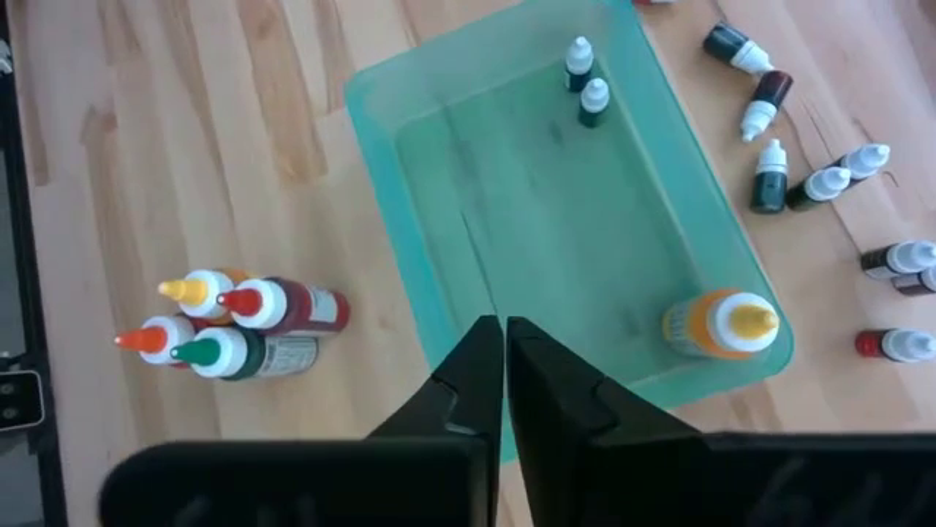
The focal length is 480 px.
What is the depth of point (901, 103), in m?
0.309
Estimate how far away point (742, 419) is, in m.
0.295
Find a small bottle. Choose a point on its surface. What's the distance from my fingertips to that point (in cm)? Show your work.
Where the fingertips would meet: pixel (511, 342), depth ≈ 10.9 cm
Small bottle: pixel (775, 82), depth ≈ 30.8 cm
Forward = object depth - fingertip depth = 30.8 - 10.9 = 19.9 cm
Right of the fingertips ≈ 19.2 cm
Down from the fingertips ≈ -13.4 cm
Straight-line distance = √(forward² + right² + down²) = √(19.9² + 19.2² + (-13.4)²) = 30.7 cm
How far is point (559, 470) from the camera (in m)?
0.071
